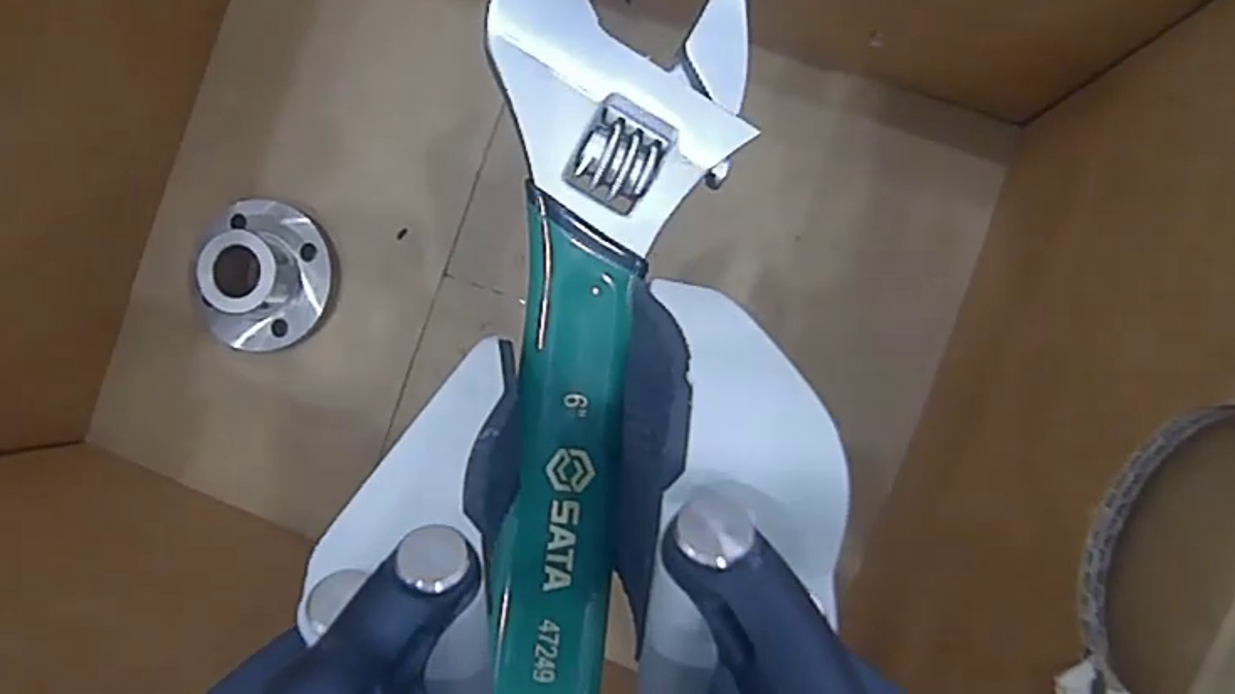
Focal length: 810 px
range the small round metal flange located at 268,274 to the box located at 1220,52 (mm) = 277
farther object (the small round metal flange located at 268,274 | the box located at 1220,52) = small round metal flange
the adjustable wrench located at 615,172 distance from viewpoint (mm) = 120
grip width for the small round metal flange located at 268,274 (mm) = 49
